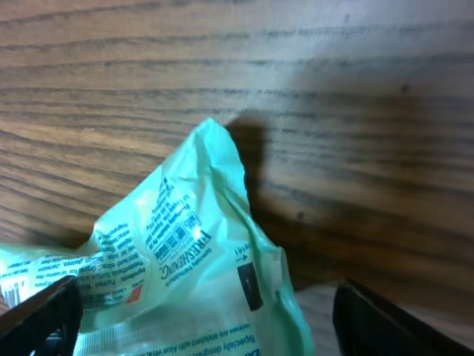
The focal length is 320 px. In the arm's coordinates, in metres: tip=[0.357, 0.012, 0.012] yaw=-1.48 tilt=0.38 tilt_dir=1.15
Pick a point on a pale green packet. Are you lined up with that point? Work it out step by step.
Pale green packet: at (180, 268)
Where the gripper would land: (205, 294)
Error right in the image ≈ -0.003 m
Error up in the image ≈ 0.014 m
Image right, in the arm's axes = (cos(yaw), sin(yaw)) = (cos(-1.48), sin(-1.48)) = (0.091, -0.996)
Image up, in the arm's axes = (-sin(yaw), cos(yaw)) = (0.996, 0.091)
Move = error right · image right + error up · image up = -0.003 · (0.091, -0.996) + 0.014 · (0.996, 0.091) = (0.014, 0.004) m
New position = tip + move = (0.357, 0.012) + (0.014, 0.004) = (0.371, 0.016) m
Length of the move = √(0.014² + 0.004²) = 0.015 m
Lined up (within 0.02 m)? 0.015 < 0.02, so yes
